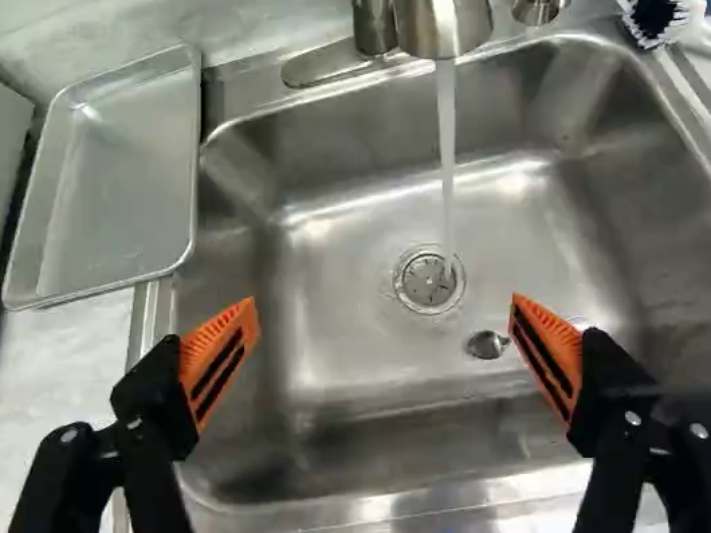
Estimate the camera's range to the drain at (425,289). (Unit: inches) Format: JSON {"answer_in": 20.0}
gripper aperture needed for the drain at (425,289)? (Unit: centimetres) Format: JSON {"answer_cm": 11.2}
